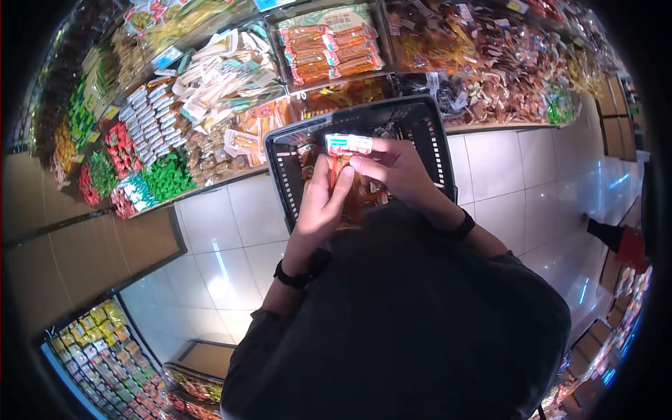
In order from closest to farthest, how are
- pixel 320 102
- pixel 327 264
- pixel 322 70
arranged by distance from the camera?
1. pixel 327 264
2. pixel 322 70
3. pixel 320 102

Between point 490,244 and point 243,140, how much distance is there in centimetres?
82.1

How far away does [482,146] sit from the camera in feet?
4.29

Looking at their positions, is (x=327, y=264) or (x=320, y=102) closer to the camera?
(x=327, y=264)

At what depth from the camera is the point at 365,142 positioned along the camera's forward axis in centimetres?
28.3

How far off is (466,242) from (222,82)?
660 mm

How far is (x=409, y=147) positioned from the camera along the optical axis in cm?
27.2

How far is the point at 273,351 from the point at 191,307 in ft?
7.85

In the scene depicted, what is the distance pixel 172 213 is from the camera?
1571 mm

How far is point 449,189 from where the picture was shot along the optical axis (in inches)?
20.64

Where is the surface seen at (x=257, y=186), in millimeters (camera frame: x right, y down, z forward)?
(-473, -158, 1367)

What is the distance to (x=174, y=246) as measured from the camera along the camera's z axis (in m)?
1.63

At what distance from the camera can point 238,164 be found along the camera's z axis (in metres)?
0.81

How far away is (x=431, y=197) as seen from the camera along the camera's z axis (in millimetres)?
280

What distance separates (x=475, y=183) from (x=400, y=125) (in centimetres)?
107.6

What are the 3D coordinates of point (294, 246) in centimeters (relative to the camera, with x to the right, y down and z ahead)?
(-5.4, 5.6, 32.7)

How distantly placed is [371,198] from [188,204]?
5.331 ft

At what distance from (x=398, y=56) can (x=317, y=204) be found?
0.46 m

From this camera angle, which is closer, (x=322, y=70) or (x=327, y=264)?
(x=327, y=264)

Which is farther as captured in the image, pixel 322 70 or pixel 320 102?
pixel 320 102

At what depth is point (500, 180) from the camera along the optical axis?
133.2 centimetres

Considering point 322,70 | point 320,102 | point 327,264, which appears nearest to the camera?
point 327,264

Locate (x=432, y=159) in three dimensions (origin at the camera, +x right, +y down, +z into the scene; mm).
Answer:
(308, -150, 577)
